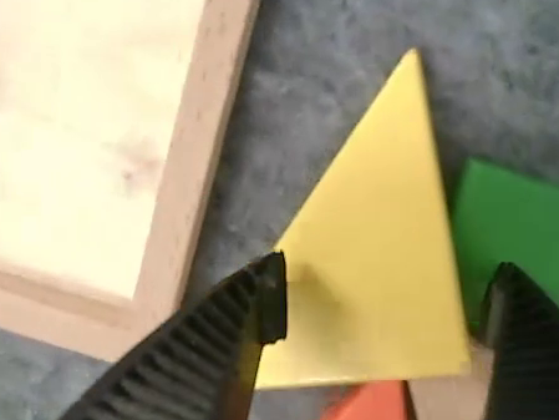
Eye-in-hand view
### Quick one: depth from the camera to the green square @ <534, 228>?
About 9.9 inches.

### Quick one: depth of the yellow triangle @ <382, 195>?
About 10.1 inches.

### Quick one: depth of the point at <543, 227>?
About 9.8 inches.

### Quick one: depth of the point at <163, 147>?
About 11.4 inches.

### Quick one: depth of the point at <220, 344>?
About 5.0 inches.

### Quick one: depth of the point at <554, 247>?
About 9.9 inches.

